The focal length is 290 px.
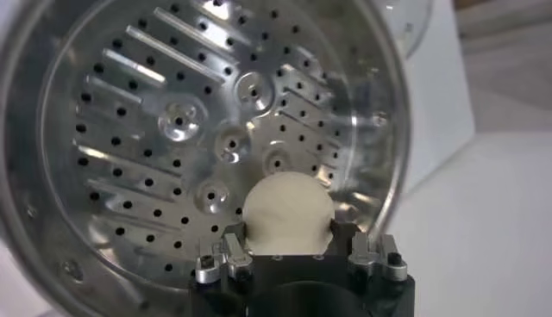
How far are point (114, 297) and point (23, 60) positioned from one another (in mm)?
164

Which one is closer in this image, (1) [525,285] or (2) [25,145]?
(2) [25,145]

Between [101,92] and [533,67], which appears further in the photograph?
[533,67]

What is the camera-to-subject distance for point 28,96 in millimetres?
180

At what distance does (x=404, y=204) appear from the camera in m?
0.581

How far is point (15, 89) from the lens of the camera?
0.165m

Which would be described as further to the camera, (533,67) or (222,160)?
(533,67)

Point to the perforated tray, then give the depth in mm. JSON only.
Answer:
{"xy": [163, 129], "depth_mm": 238}

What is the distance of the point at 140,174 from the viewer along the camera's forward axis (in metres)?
0.236

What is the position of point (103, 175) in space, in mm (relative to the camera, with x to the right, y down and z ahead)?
(-138, 9, 223)

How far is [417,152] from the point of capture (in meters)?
0.590

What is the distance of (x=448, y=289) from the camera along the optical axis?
0.403m

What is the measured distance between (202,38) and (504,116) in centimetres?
77.6

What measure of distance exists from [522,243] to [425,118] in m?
0.276

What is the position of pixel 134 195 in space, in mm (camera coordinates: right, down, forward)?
(-120, 26, 236)

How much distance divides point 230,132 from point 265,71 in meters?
0.066

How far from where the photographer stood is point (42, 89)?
0.622ft

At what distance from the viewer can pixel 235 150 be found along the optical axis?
269 mm
